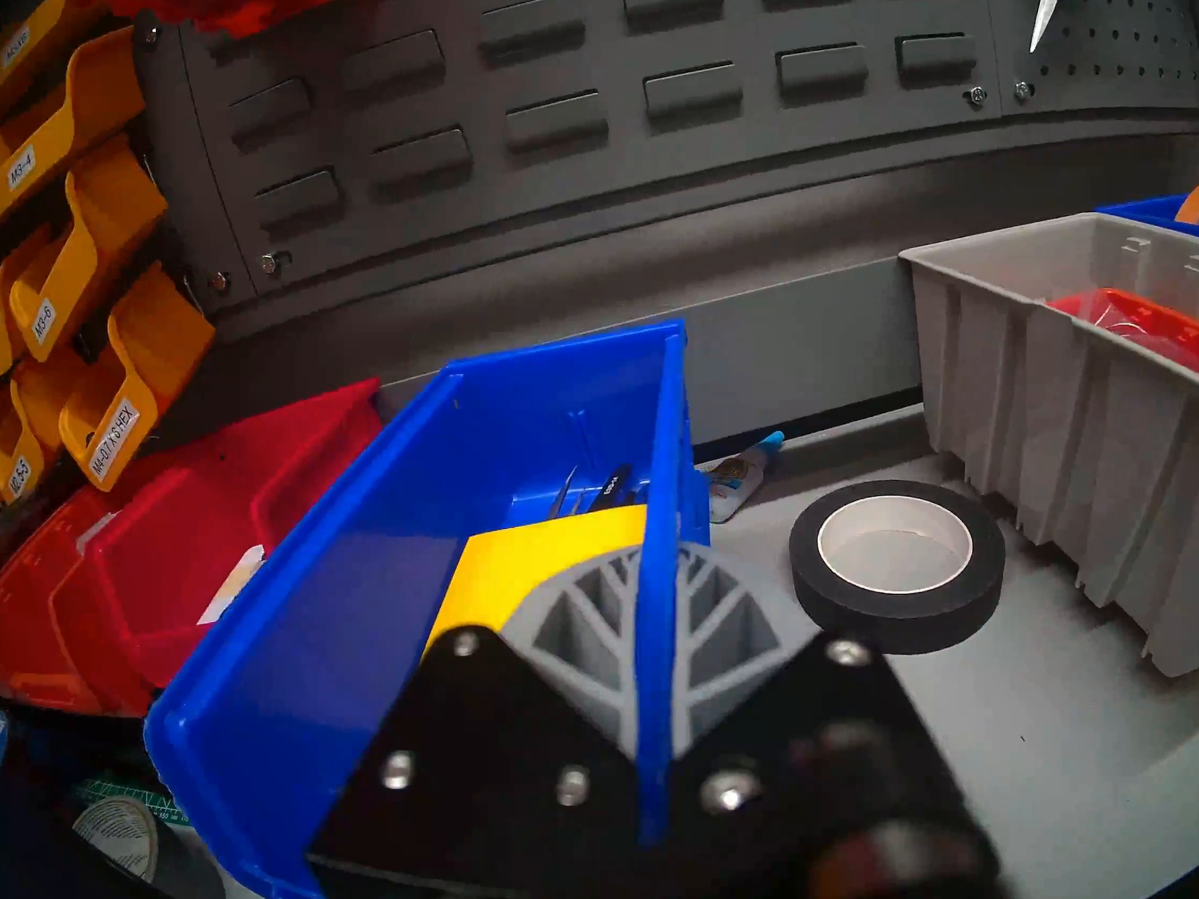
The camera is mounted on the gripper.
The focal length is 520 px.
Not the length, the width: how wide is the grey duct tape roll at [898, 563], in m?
About 0.104 metres, judging by the image.
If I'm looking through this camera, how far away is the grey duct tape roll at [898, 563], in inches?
That's 11.0 inches.
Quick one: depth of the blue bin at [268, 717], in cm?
I'd say 9.8 centimetres.
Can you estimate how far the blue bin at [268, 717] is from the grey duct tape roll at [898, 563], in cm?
Approximately 28.8 centimetres.
